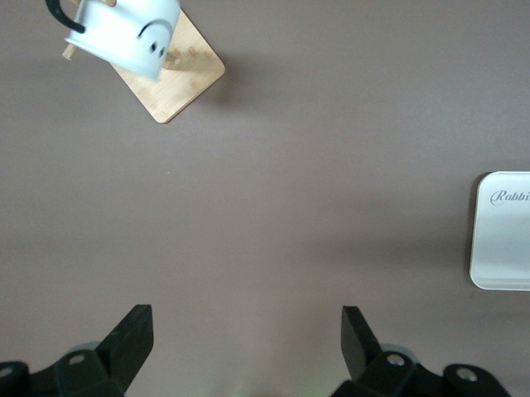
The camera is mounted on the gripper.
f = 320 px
I want to know the distance between the gripper fingertips and the cup near x=127, y=33. (Unit: centimeters)
=> It measures 29.9 cm.
